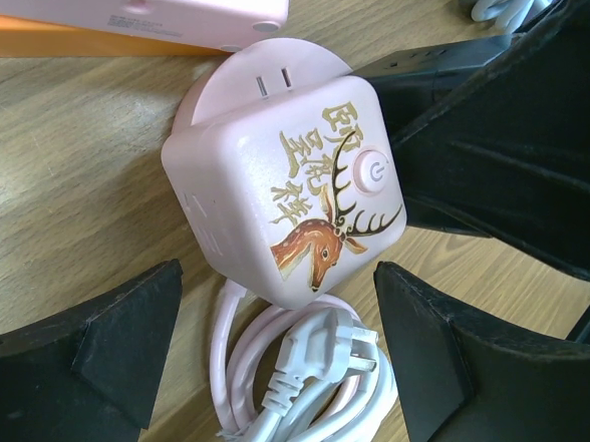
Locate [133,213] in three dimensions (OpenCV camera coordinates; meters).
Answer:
(-0.069, -0.003, 0.167)

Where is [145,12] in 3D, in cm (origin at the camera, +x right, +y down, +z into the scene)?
(-4.1, -5.7, 10.7)

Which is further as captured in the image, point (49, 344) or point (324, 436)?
point (324, 436)

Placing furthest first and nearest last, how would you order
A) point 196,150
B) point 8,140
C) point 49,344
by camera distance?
1. point 8,140
2. point 196,150
3. point 49,344

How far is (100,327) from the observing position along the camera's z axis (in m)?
0.087

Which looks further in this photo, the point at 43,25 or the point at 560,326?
the point at 560,326

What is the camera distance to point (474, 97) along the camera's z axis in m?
0.100

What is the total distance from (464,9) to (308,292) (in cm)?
24.5

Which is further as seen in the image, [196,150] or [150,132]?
[150,132]

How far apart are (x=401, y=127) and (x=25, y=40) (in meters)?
0.126

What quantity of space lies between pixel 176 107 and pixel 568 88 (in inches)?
5.63

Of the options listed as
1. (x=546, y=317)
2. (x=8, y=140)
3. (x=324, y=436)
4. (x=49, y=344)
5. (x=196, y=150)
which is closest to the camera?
(x=49, y=344)

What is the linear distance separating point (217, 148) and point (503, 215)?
8.1 cm

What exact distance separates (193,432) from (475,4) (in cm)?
30.4

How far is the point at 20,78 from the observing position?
14.3 cm

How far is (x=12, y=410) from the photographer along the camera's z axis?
6.0 cm

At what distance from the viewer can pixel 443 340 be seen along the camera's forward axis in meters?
0.084

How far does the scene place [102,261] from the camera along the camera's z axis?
0.163 m

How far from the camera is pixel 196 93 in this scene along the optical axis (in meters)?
0.156

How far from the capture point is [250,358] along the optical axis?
7.29 inches

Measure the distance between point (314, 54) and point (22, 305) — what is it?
15.6 centimetres

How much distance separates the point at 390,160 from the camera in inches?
4.86

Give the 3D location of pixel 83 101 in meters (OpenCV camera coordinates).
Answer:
(-0.083, -0.047, 0.154)
